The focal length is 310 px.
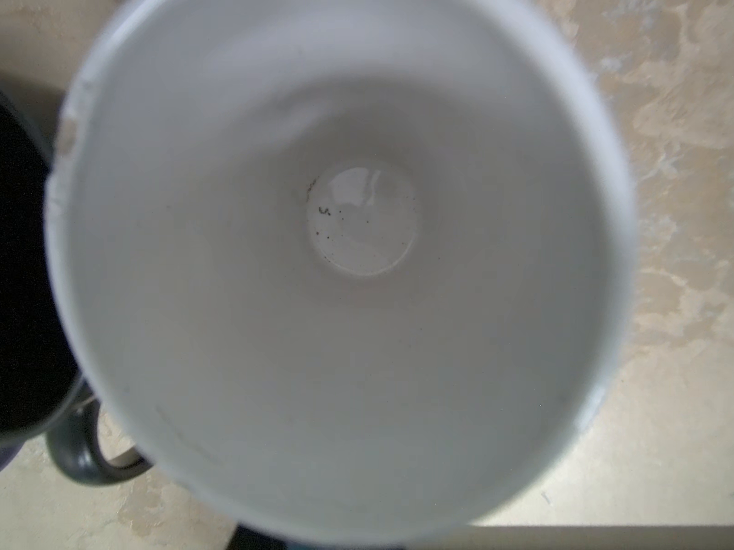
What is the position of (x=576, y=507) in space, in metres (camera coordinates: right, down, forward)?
(0.101, 0.106, 0.167)

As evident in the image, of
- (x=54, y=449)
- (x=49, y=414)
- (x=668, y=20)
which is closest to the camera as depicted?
(x=49, y=414)

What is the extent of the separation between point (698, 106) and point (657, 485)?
15.4cm

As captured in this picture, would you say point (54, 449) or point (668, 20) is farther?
point (668, 20)

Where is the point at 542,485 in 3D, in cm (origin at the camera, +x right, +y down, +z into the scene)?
(8.5, 9.6, 16.6)

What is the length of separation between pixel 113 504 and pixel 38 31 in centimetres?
26.3

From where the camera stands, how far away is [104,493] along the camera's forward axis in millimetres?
187

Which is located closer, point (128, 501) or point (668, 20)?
point (668, 20)

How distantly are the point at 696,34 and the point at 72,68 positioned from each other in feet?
0.889

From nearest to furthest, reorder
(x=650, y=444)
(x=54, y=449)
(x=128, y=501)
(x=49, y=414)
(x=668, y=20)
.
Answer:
(x=49, y=414)
(x=54, y=449)
(x=668, y=20)
(x=650, y=444)
(x=128, y=501)

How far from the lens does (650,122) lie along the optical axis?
133mm

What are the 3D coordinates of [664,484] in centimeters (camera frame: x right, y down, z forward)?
(13.5, 8.9, 16.2)

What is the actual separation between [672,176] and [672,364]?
0.245 ft

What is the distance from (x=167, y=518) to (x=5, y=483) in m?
0.126

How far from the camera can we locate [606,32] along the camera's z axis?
127mm

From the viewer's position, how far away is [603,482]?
0.537ft

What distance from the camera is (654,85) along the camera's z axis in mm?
130

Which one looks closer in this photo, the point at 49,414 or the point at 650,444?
the point at 49,414

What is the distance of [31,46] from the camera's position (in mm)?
136

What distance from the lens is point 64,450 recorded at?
0.084 m

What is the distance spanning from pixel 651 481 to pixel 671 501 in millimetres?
13

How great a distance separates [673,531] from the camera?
167mm

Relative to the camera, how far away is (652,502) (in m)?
0.164
